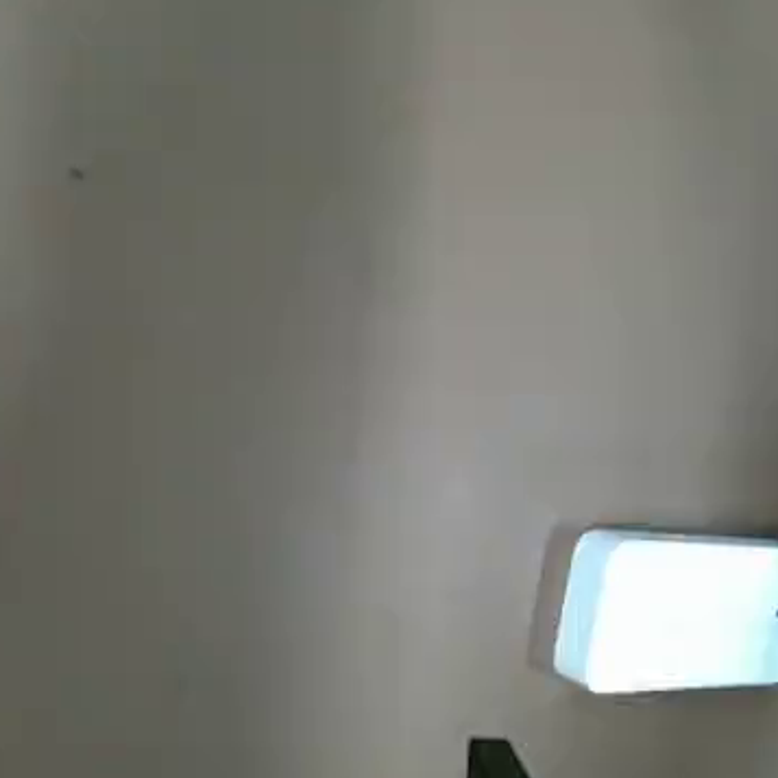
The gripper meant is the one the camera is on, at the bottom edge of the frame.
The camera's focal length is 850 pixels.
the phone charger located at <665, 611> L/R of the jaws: Right.
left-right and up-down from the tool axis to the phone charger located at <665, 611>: 8.8 in right, 2.5 in down.
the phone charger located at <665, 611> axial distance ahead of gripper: 12.2 in.
